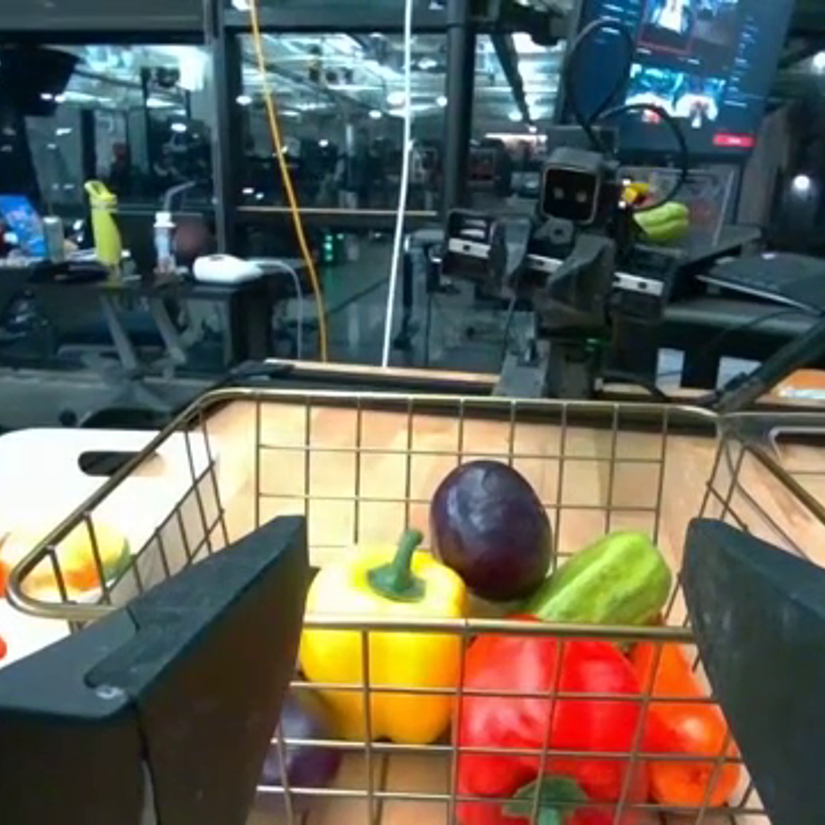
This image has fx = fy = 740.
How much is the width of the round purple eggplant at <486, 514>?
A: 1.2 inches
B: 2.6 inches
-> B
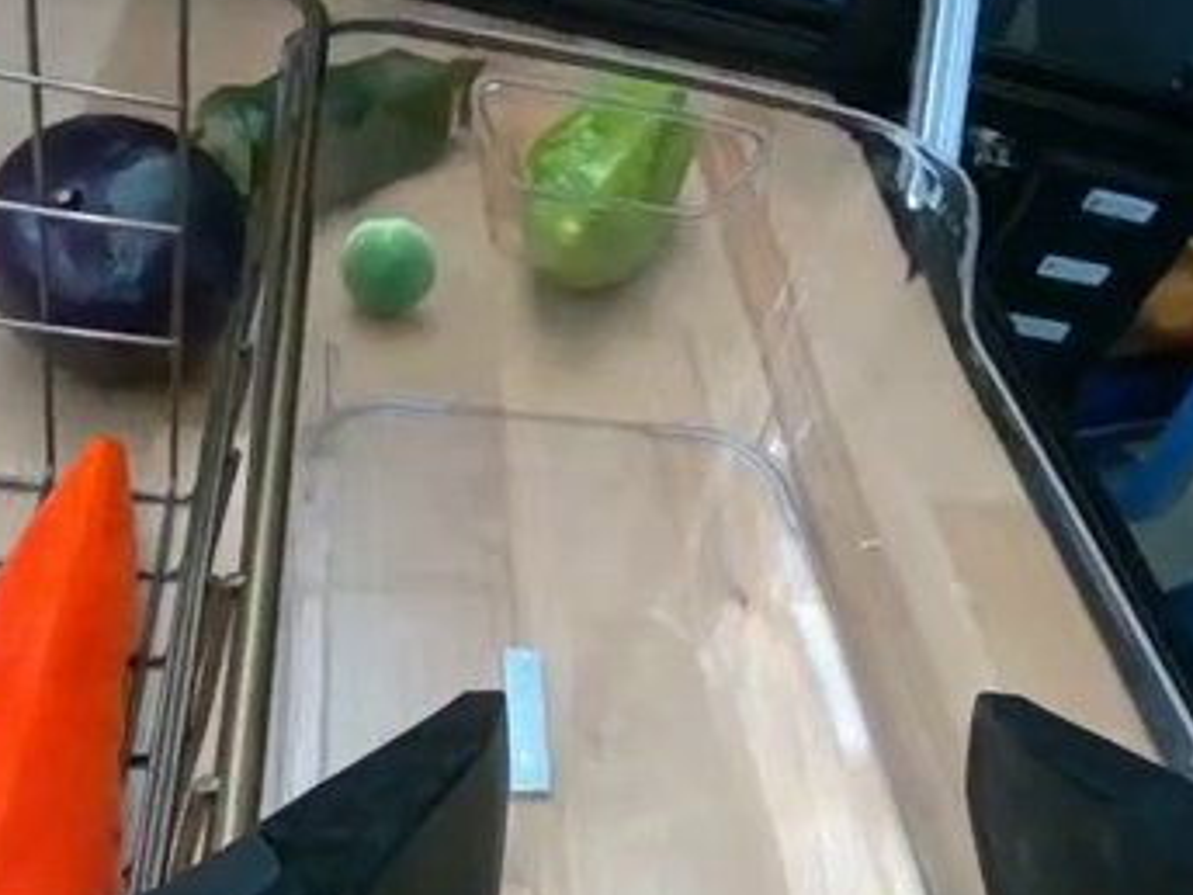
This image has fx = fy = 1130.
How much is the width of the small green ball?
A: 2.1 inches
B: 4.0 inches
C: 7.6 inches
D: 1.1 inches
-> D
